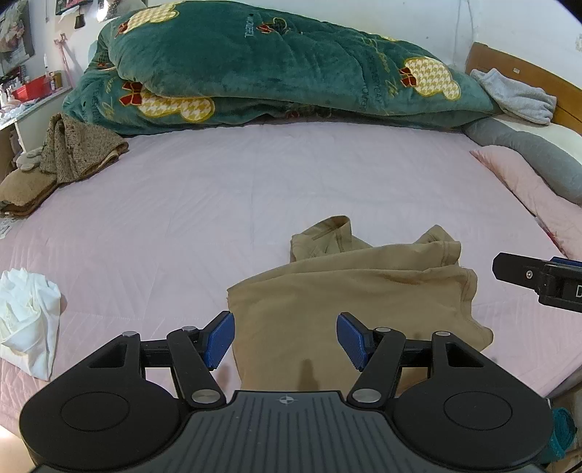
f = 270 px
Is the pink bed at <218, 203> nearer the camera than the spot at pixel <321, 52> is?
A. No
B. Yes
B
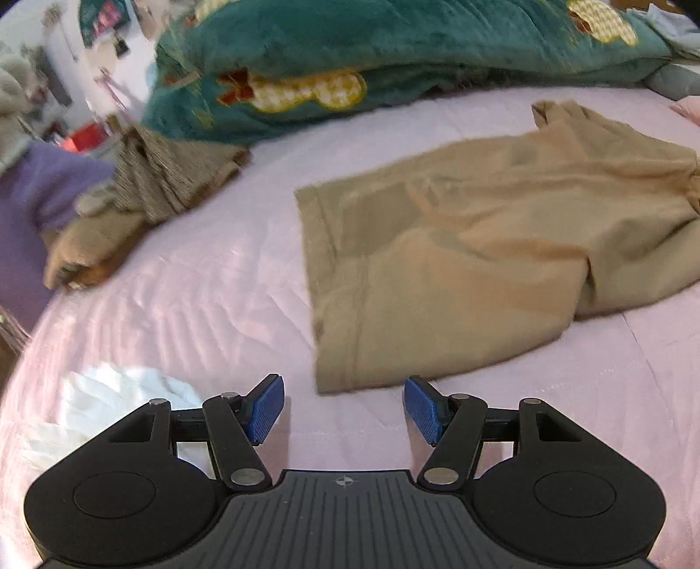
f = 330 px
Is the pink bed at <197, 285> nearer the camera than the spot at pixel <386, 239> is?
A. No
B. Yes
A
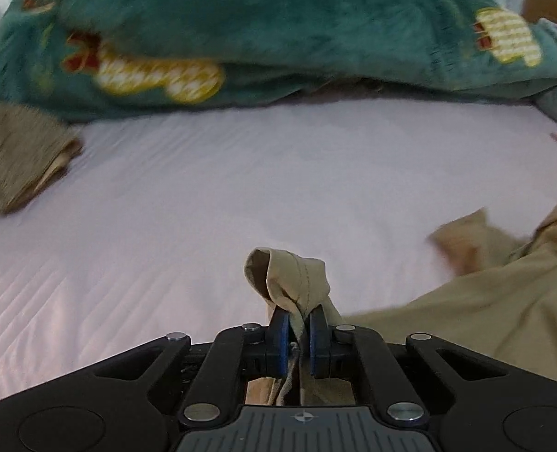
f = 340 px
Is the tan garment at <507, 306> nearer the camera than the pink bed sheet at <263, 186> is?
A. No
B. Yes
B
